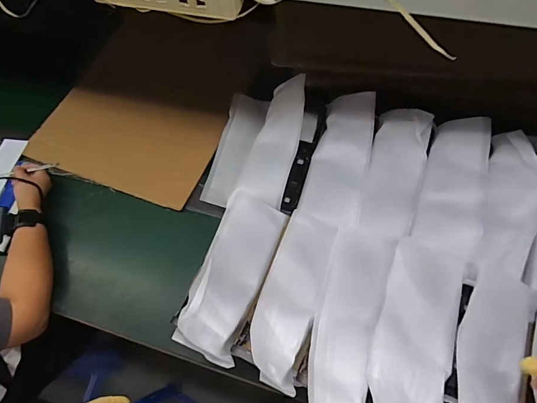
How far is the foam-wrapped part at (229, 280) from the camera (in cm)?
52.1
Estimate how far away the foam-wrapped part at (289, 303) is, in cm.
49.7
